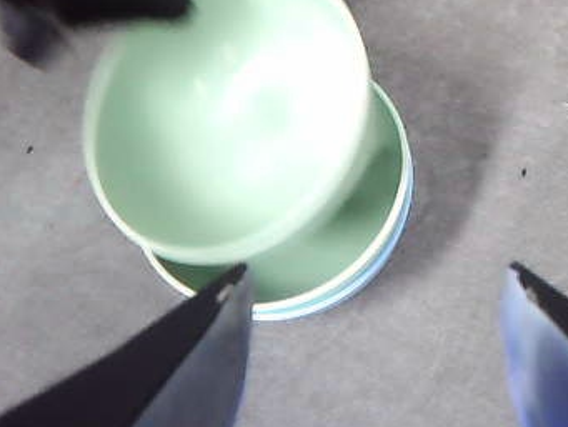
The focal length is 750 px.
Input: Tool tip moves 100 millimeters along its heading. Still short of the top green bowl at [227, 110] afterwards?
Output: Yes
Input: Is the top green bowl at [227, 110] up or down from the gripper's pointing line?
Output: down
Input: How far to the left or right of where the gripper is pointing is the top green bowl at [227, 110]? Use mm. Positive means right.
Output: -73
